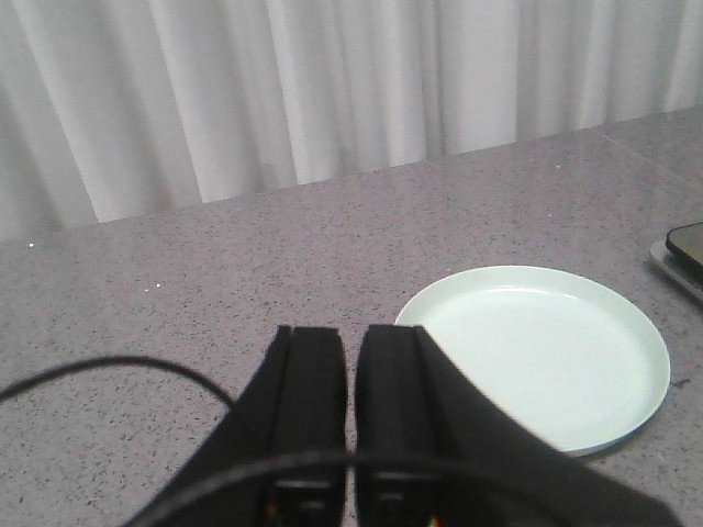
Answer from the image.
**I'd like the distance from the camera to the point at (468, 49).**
0.675 m

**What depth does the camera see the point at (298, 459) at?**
0.074 m

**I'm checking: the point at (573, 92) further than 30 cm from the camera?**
yes

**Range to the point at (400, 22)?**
0.634 m

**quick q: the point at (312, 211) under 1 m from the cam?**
yes

